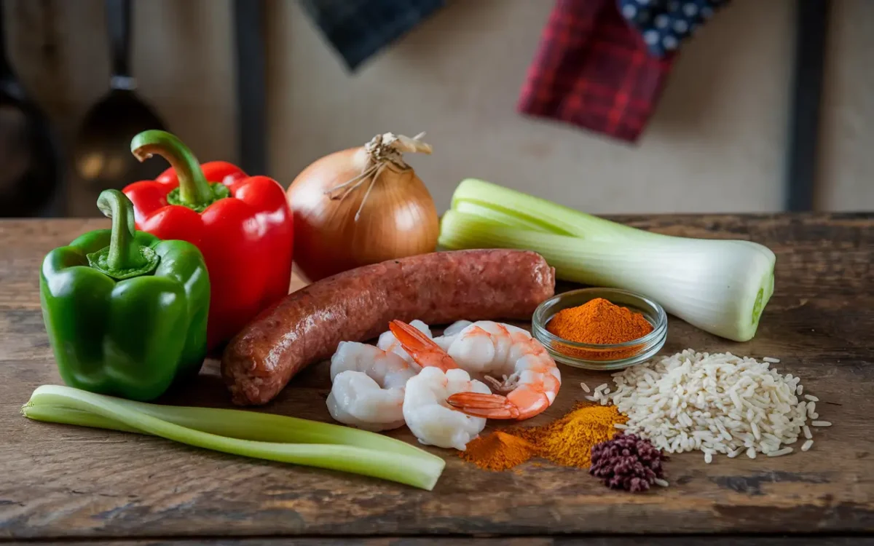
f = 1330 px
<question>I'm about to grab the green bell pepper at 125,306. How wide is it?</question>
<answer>0.080 meters</answer>
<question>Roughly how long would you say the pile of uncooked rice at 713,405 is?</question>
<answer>0.119 meters</answer>
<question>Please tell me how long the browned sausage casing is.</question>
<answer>0.181 meters</answer>
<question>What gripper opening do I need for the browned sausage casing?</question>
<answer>0.035 meters</answer>
